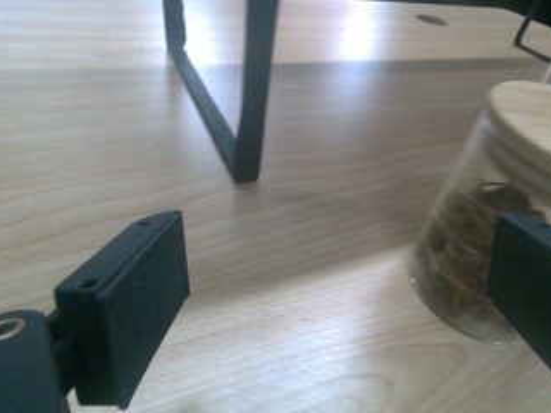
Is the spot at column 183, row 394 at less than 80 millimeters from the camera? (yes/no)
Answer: No
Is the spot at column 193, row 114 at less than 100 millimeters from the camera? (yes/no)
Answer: No
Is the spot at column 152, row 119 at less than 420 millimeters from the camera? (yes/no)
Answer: Yes
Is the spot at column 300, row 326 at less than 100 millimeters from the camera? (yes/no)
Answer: No
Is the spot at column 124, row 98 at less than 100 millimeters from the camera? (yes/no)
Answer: No
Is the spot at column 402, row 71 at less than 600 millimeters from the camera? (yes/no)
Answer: Yes
